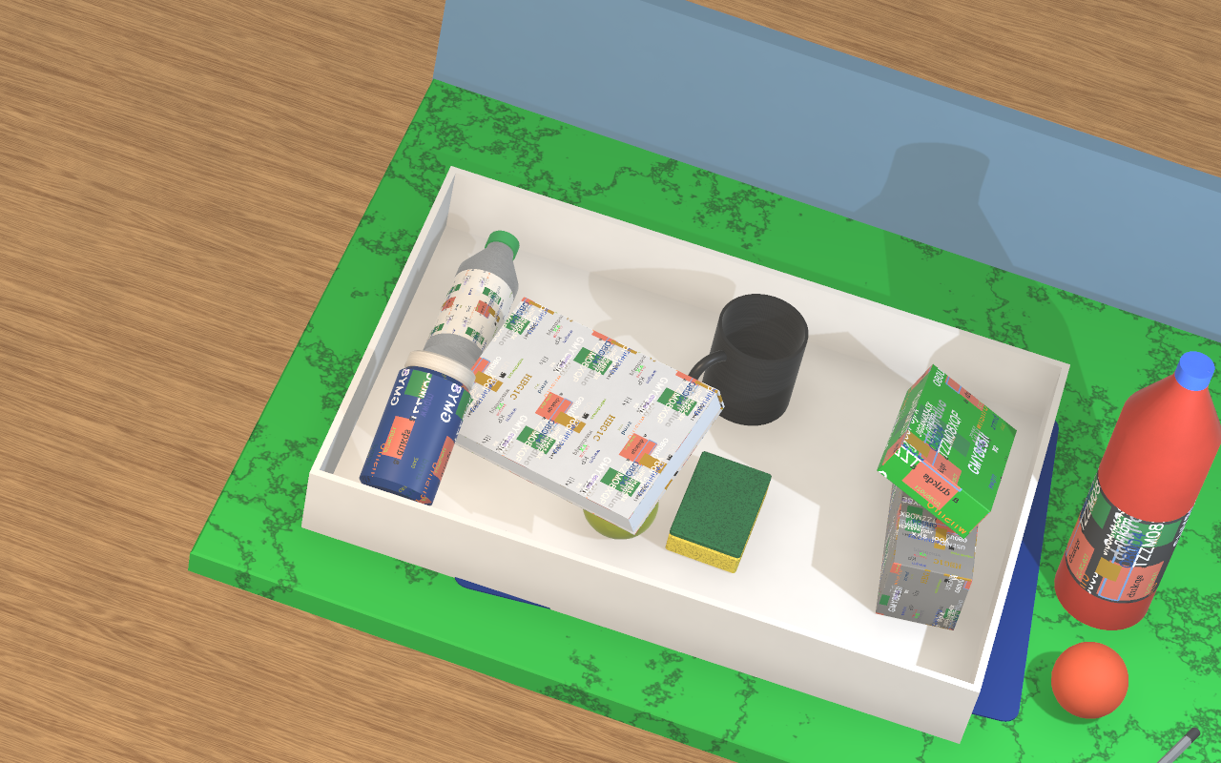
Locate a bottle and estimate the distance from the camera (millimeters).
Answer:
(1141, 498), 3143 millimeters

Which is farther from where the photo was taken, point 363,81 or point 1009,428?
point 363,81

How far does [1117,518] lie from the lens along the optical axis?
3173 millimetres

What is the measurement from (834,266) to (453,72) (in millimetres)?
437

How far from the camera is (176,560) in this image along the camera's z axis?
4.100 meters

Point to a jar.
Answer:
(419, 427)

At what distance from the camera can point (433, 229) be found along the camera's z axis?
339.0 cm

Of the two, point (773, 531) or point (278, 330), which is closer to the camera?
point (773, 531)

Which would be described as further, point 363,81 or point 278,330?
point 363,81

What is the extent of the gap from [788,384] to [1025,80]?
158.9cm

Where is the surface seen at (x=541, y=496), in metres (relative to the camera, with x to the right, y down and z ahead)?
(-0.061, 0.102, 3.272)

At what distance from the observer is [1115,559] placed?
320.6 centimetres

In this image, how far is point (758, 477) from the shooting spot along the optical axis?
10.791 feet

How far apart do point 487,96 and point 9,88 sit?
1.075 metres

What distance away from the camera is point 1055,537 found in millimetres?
3339

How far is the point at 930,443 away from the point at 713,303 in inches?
12.96

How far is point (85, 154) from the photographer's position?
4.482m

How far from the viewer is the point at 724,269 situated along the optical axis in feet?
11.177

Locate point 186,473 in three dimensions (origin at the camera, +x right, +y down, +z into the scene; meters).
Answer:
(-0.481, 0.104, 4.183)
